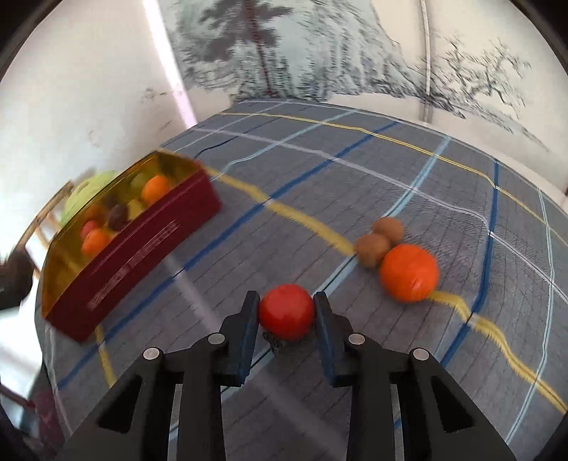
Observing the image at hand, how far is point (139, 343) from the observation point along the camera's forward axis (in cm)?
13.1

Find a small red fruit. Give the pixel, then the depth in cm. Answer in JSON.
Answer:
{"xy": [287, 312], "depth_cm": 10.2}

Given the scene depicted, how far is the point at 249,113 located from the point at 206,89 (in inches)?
18.36

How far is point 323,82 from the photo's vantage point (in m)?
0.506

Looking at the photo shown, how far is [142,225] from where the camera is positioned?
0.157m

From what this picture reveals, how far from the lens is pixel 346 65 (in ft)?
1.408

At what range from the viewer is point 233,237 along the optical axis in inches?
7.47

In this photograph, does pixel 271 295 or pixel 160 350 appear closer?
pixel 160 350

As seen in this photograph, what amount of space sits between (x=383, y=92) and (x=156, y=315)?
647 mm

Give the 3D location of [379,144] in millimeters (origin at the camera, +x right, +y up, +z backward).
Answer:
(136, 137, -271)

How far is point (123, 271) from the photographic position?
0.155 m

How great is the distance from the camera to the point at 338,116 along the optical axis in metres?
0.371

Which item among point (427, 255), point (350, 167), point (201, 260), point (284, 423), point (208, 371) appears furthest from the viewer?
point (350, 167)

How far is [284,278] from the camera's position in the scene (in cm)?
15.4

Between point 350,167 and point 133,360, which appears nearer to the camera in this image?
point 133,360

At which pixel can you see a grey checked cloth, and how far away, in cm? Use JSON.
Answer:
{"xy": [355, 170], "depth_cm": 23.2}

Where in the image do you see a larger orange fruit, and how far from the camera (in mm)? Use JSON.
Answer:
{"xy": [408, 272], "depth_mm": 109}

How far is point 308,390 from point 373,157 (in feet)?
0.845

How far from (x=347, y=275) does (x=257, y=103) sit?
0.610 m

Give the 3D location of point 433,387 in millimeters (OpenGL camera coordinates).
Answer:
(52, -52, -50)
